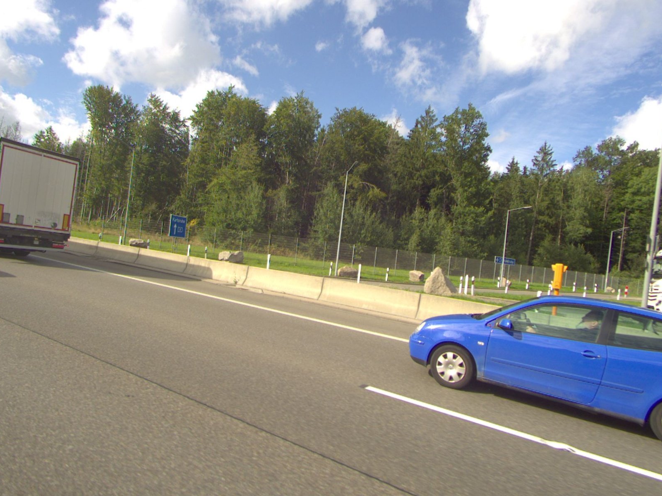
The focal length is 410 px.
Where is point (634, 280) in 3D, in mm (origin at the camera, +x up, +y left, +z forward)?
(-5181, -50922, 69294)

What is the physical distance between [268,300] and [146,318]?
222 inches

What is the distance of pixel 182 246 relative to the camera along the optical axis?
40825 mm

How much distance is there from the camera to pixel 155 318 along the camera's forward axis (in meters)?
7.50

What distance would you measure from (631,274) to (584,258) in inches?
403

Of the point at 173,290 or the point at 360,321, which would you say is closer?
the point at 360,321

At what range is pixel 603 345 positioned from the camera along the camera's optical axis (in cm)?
475

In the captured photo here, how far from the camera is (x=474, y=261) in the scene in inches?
2182

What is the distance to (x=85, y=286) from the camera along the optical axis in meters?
10.3

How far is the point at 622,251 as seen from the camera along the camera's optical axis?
78.7 m

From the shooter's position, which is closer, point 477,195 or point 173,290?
point 173,290

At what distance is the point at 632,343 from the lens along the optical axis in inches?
186

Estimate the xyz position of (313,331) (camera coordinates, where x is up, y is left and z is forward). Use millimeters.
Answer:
(-1636, 369, 8221)

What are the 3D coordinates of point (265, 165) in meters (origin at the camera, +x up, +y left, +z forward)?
(12.34, 10.25, 63.35)

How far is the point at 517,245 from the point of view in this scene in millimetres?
71701

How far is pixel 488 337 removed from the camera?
5.37 m

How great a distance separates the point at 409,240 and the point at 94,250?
39.2 metres

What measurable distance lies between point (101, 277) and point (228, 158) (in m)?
53.4

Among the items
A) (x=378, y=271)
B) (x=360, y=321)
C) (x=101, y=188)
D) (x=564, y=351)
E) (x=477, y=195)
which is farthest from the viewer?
(x=101, y=188)

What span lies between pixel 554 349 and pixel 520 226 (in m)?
74.8

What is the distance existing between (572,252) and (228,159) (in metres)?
57.1

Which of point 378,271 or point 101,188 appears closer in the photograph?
point 378,271

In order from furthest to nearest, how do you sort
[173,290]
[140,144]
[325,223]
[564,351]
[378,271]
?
[140,144], [325,223], [378,271], [173,290], [564,351]
